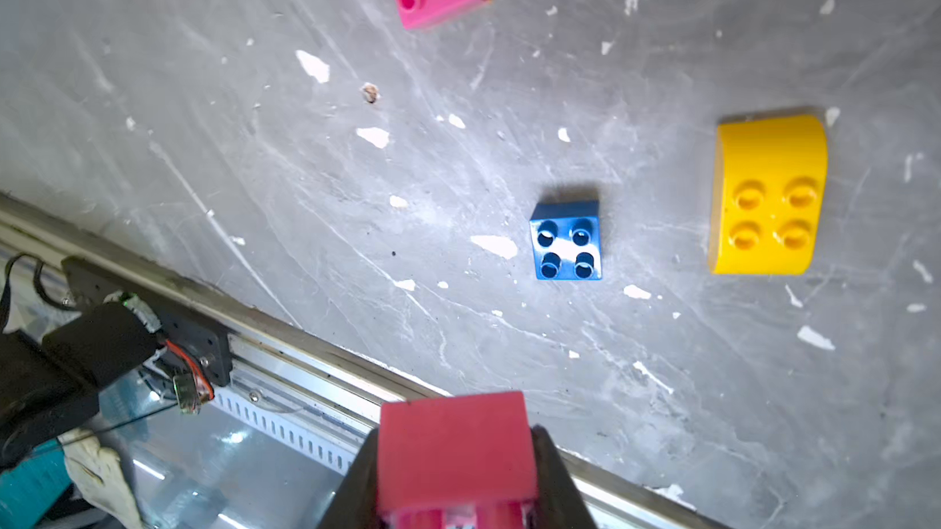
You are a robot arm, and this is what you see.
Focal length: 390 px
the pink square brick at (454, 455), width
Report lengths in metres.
Around 0.030 m, I'd say.
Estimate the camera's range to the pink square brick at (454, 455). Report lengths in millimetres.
It's about 75 mm away.
